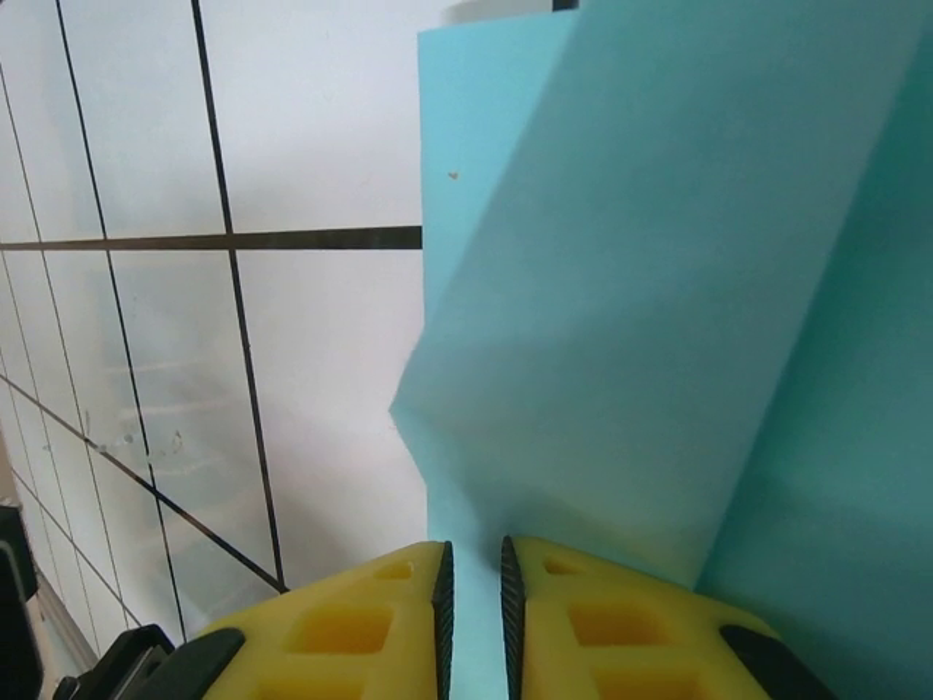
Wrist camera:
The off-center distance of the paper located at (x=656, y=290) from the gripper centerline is 2.1 centimeters right.
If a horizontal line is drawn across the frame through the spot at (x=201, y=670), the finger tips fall above it.
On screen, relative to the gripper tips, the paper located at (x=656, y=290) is higher.
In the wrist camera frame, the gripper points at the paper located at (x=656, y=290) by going up.
